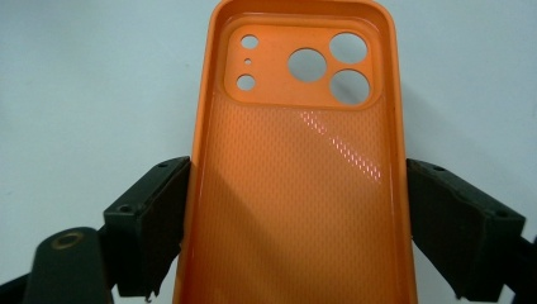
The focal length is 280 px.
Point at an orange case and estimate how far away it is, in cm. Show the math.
Position in the image: (296, 224)
Opposite edges: (193, 152), (403, 152)
Apparent span = 403 - 193 = 210 px
Physical span ≈ 6.7 cm
Distance from the camera = focal length × physical span / apparent span = 280 × 6.7 / 210 = 8.9 cm
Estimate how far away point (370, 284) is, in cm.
8.0
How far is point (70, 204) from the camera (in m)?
0.154
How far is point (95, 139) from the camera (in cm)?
16.6
